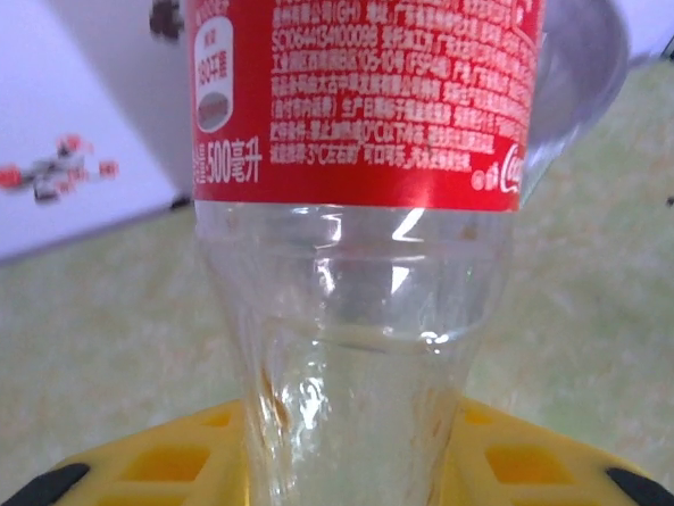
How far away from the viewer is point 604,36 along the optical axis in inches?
11.00

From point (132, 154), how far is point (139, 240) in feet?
0.344

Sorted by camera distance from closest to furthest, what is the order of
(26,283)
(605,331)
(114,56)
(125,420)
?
(114,56), (125,420), (605,331), (26,283)

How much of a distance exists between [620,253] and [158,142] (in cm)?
53.5

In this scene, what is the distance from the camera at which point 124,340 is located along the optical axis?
46.8 cm

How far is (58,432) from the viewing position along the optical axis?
421 millimetres

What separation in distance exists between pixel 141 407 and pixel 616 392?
46.0 centimetres

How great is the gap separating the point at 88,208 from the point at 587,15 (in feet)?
1.716

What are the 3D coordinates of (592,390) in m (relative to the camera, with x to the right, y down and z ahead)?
(0.248, 0.133, 0.429)

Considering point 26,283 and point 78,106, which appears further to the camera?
point 26,283

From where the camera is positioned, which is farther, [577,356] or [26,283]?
[26,283]

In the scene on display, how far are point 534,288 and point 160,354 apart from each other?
404 millimetres

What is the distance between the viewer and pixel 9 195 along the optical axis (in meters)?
0.469

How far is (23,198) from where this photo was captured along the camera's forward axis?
1.564 feet

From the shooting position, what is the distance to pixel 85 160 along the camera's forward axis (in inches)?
18.54

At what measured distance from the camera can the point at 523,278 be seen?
0.494 meters

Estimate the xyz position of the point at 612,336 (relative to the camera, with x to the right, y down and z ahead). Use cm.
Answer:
(28.4, 8.6, 45.6)

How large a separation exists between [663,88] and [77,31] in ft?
2.465

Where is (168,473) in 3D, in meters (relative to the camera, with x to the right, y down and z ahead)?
(-0.027, 0.036, 0.072)

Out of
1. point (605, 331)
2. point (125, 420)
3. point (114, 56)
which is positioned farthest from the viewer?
point (605, 331)

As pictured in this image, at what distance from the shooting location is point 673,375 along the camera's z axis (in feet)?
1.423

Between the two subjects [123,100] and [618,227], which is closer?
[123,100]

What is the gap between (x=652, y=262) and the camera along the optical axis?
499 mm
